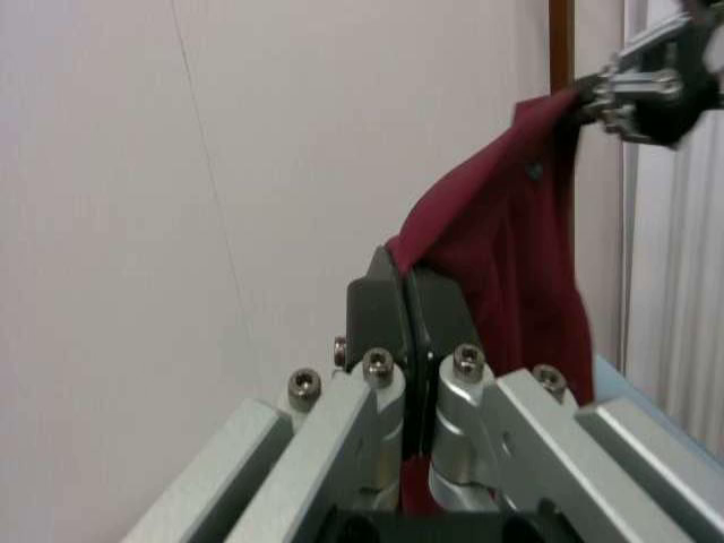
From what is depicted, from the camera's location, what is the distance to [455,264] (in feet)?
0.465
